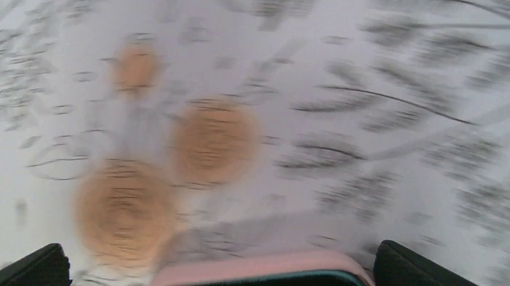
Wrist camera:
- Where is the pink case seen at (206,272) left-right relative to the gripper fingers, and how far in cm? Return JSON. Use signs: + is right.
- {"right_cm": -0.6}
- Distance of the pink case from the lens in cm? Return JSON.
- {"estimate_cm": 10.3}
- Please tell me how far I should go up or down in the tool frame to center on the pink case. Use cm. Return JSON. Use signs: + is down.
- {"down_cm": 0.9}
